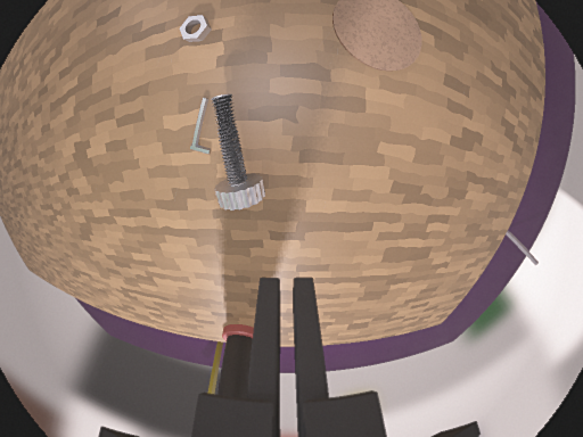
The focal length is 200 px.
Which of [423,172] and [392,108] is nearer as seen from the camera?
[392,108]

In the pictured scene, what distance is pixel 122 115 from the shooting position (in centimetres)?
16.0

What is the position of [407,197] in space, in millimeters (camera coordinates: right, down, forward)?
(145, -26, 226)

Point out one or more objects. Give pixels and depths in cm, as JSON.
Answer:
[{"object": "hex key", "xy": [198, 129], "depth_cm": 17.5}, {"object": "bolt", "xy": [235, 167], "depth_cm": 17.3}, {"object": "nut", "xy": [194, 23], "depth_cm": 11.4}, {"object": "coaster", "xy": [378, 32], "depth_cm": 12.5}]

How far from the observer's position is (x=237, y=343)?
34.5cm

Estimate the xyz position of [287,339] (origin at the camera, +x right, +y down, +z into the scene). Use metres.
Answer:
(-0.009, 0.280, 0.413)

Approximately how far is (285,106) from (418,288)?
1.265 ft

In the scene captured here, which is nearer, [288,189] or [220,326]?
[288,189]

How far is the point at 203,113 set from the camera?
6.61 inches

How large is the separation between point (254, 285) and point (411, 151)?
286mm

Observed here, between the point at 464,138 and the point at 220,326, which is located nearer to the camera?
the point at 464,138

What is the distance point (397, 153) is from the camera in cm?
19.6

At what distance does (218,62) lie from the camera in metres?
0.145

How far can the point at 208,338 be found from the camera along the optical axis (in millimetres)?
425

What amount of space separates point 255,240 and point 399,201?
0.618 feet

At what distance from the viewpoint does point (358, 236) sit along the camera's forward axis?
255 millimetres

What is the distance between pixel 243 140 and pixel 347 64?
12.9 cm

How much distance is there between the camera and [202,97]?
6.43 inches
